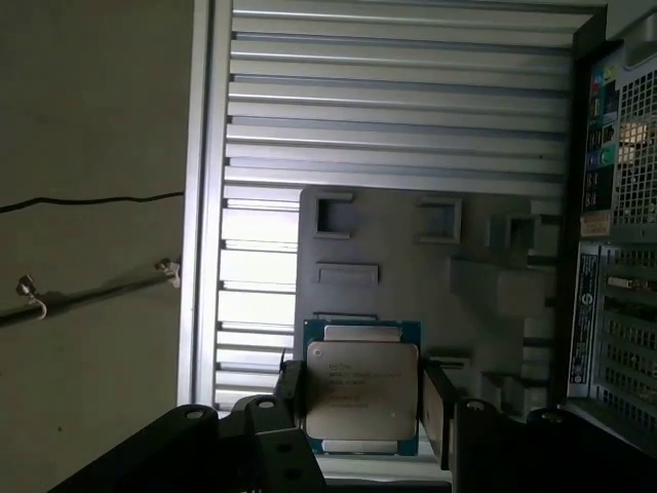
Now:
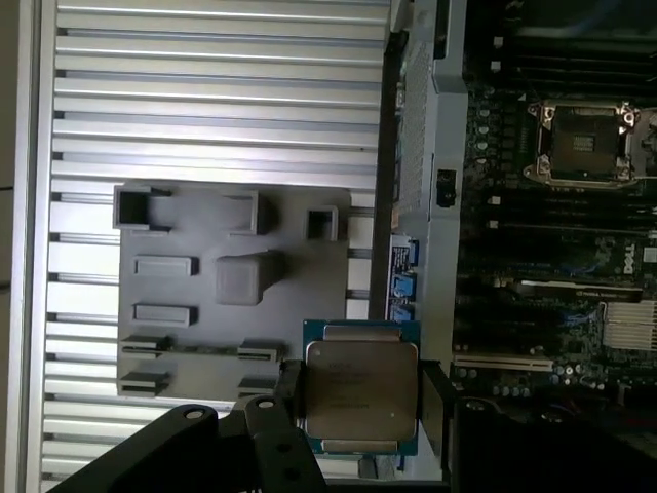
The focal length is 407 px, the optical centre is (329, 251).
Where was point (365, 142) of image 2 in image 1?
[546, 149]
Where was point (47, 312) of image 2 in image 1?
[217, 321]
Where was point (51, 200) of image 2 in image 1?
[223, 207]
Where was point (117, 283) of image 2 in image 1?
[293, 292]
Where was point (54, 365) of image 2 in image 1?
[225, 374]
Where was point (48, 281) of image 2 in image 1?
[219, 290]
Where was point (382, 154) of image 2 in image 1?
[572, 163]
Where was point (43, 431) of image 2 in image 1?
hidden
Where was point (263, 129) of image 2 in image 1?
[443, 136]
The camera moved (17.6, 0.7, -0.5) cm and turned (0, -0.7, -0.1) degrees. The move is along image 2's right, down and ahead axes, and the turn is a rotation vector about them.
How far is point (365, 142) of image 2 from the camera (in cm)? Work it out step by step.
In image 1: (546, 149)
Lens distortion: small
Without the rotation = (546, 149) rotated by (0, 0.7, 0.1) degrees = (553, 149)
Shift in x = 553 - 365 = 188 px
Pixels from centre = 553 - 329 = 224 px
Depth = (focal length · move right - pixels from centre · move ahead) / shift = (407 · 17.6 - 224 · (-0.5)) / 188 = (7163.2 - (-112)) / 188 = 7275.2 / 188 = 38.7 cm
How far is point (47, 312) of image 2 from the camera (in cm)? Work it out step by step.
In image 1: (217, 321)
Lens distortion: small
Without the rotation = (217, 321) rotated by (0, 0.7, 0.1) degrees = (222, 321)
Shift in x = 222 - 47 = 175 px
Pixels from centre = 222 - 329 = -107 px
Depth = (focal length · move right - pixels from centre · move ahead) / shift = (407 · 17.6 - (-107) · (-0.5)) / 175 = (7163.2 - 53.5) / 175 = 7109.7 / 175 = 40.6 cm
